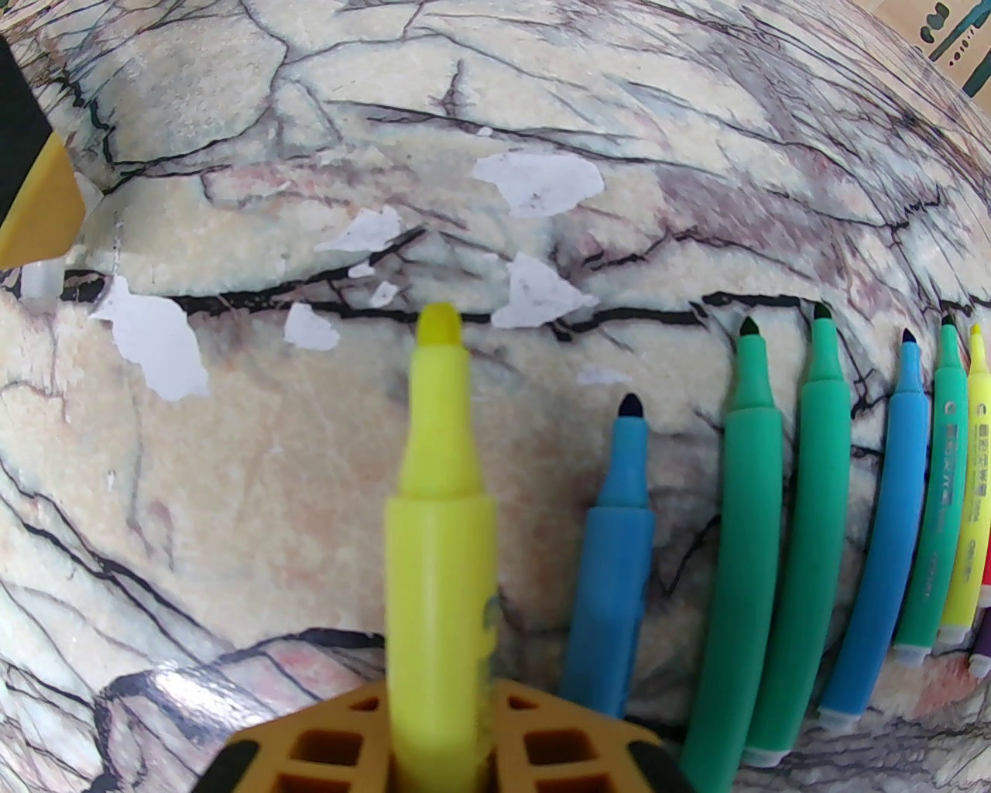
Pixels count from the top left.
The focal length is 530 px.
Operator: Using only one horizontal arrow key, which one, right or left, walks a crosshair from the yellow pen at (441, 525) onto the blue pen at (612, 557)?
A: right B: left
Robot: A: right
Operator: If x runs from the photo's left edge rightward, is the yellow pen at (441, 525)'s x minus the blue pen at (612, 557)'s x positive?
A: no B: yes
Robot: A: no
